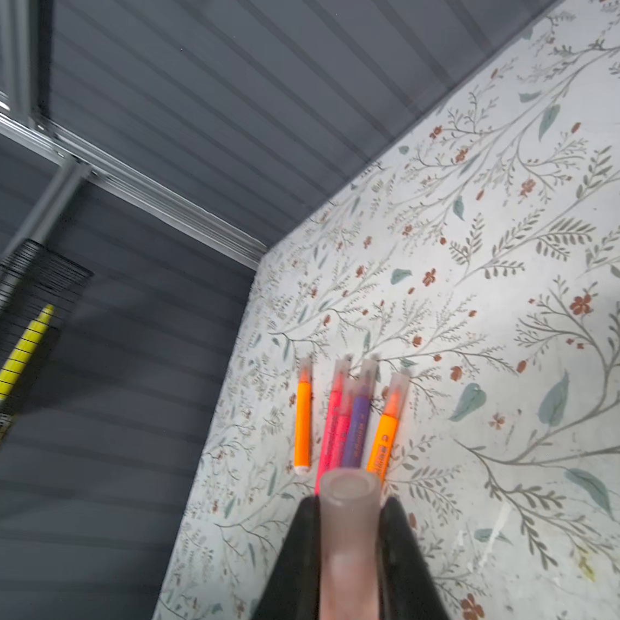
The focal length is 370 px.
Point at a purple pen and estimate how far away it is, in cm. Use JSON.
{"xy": [366, 380], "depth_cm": 35.3}
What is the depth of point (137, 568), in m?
0.595
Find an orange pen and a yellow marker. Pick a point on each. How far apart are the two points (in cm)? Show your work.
Orange pen: pixel (304, 398), depth ≈ 43.1 cm
Yellow marker: pixel (13, 366), depth ≈ 44.6 cm
Gap in the image plane ≈ 35.7 cm
Depth gap = 44.6 - 43.1 = 1.5 cm
Distance = √(gap in the image plane² + depth gap²) = √(35.7² + 1.5²) = 35.7 cm
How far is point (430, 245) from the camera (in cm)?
36.8
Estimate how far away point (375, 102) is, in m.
0.519
